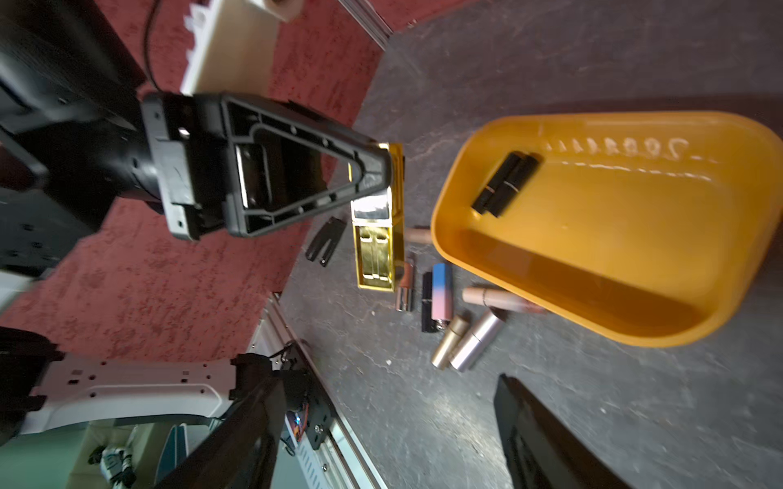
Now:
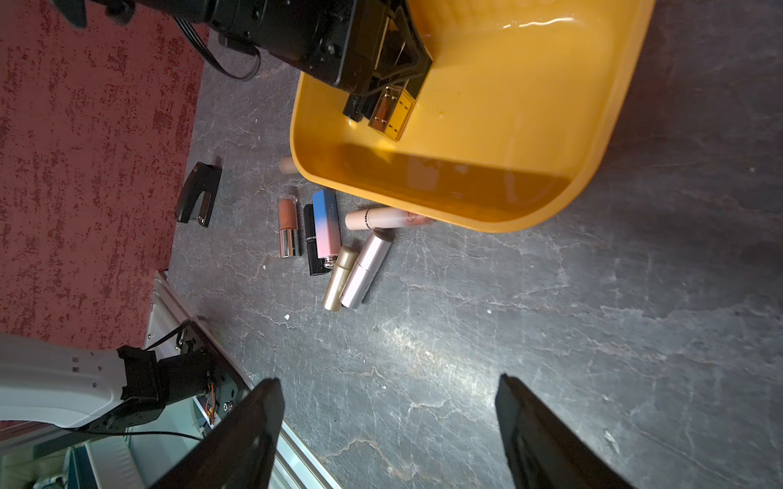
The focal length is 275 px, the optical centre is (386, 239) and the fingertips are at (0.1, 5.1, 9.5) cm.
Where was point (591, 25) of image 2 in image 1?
[724, 188]
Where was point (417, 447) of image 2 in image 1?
out of view
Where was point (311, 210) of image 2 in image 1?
[431, 277]
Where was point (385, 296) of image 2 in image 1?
[491, 368]
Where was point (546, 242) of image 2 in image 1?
[669, 359]
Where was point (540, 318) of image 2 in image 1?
[660, 432]
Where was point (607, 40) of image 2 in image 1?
[738, 204]
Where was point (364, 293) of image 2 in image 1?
[473, 361]
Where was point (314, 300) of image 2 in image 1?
[418, 354]
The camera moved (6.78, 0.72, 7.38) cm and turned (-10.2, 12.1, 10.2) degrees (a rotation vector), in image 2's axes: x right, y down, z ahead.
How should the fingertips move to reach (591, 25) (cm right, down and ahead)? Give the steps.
Same point in image 1: (724, 188)
Lens distortion: small, but non-square pixels can throw off triangulation
Depth: about 18.1 cm
Right of the camera: about 13.6 cm
Down from the camera: about -13.1 cm
From the fingertips = (right, down, depth) - fingertips = (13.6, -13.1, 18.1) - (0.1, 5.1, 9.5) = (13.5, -18.2, 8.6) cm
If I closed now, would that point be between the fingertips? no
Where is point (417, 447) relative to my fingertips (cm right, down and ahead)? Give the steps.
Same point in image 1: out of view, so can't triangulate
Depth: about 24.5 cm
Right of the camera: about 2.8 cm
Down from the camera: about 17.4 cm
From the fingertips = (right, down, depth) - fingertips = (2.8, 17.4, 24.5) - (0.1, 5.1, 9.5) = (2.7, 12.3, 15.0) cm
If I closed now, would that point be between the fingertips? no
